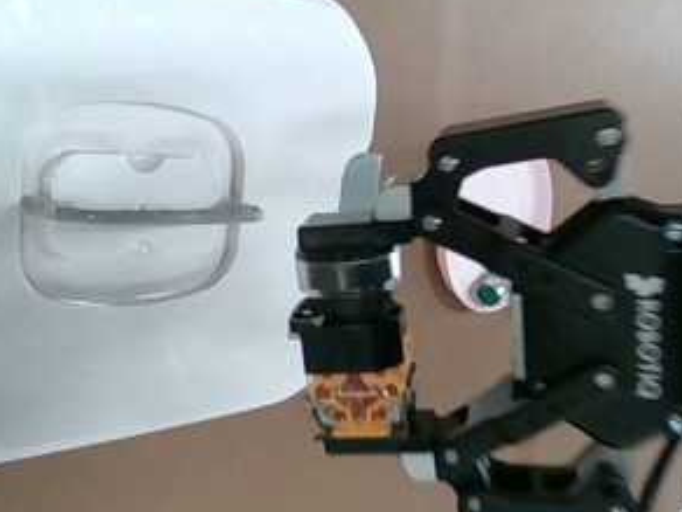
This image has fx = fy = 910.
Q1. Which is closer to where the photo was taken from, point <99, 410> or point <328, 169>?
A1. point <99, 410>

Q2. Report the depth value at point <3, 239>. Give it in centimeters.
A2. approx. 39.5 cm

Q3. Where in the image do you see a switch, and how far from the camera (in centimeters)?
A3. <356, 344>, 30.5 cm

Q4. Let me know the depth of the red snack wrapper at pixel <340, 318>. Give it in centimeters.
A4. not visible

